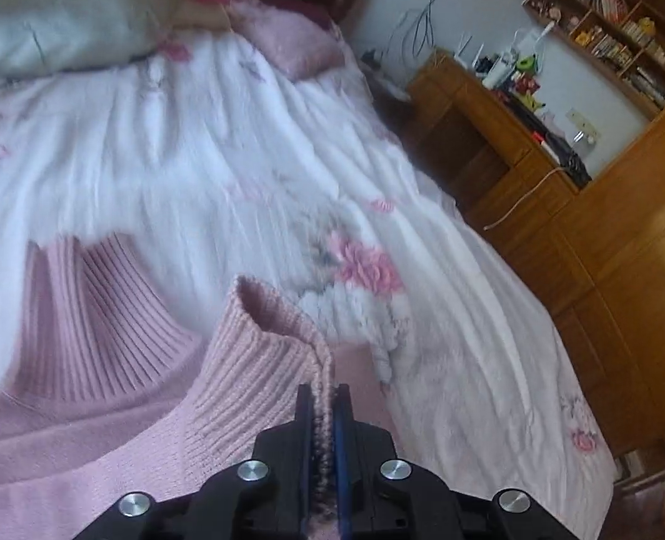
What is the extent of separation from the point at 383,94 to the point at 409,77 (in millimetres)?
559

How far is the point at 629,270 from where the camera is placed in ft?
4.254

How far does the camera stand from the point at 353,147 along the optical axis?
775 millimetres

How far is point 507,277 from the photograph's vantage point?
29.85 inches

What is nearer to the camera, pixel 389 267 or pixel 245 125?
pixel 389 267

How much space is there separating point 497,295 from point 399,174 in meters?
0.329

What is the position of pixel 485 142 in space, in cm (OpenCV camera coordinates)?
(96.4, -81.3, 220.4)

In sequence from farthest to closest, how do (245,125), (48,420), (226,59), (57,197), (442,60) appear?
(442,60) > (226,59) > (245,125) > (57,197) > (48,420)

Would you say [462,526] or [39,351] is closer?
[462,526]

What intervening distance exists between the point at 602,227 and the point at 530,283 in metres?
0.461

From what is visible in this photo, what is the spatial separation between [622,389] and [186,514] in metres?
1.873

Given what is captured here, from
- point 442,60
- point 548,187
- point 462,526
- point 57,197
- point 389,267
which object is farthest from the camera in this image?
point 442,60

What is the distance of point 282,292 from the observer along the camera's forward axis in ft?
1.380

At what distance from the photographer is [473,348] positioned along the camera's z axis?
1.801 ft

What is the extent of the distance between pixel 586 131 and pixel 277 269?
7.796 feet

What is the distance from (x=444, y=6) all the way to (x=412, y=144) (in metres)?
0.906

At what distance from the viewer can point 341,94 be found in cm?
98.2

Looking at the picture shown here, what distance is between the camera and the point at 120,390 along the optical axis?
0.844 feet

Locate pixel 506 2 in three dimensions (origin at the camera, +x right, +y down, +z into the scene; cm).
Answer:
(112.2, -173.8, 184.1)

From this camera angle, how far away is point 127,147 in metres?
0.437

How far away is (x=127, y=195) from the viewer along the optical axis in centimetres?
36.9

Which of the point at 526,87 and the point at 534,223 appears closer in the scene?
the point at 534,223

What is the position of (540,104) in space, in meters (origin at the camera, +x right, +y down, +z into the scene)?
(1.398, -1.130, 2.138)
